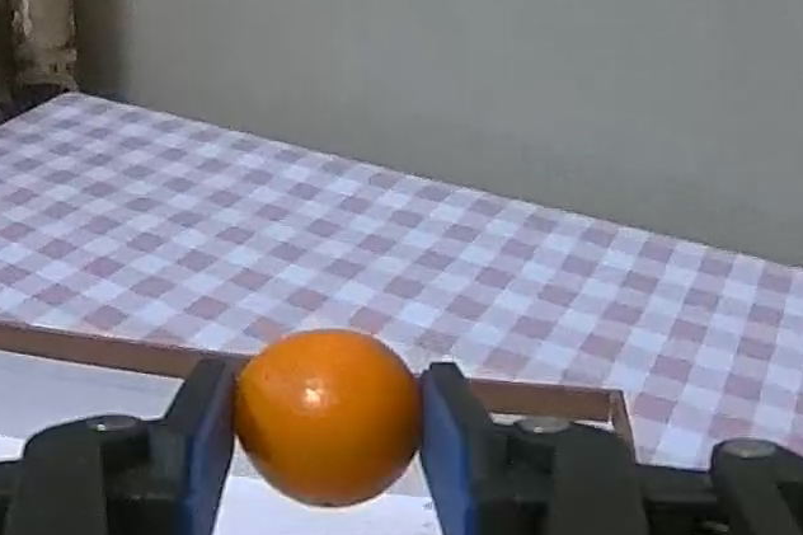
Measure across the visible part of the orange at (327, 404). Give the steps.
Actual size ≈ 2.6 cm
Edges: (327, 331), (327, 506)
Apparent size = 506 - 331 = 175 px
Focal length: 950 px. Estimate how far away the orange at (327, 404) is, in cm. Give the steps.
Distance from the camera = focal length * actual size / apparent size = 950 * 2.6 / 175 = 14.1 cm
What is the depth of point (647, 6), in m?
0.464
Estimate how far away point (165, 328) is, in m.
0.374
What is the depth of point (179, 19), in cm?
63.7
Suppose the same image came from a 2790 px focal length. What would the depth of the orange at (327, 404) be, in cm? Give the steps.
Distance from the camera = focal length * actual size / apparent size = 2790 * 2.6 / 175 = 41.5 cm
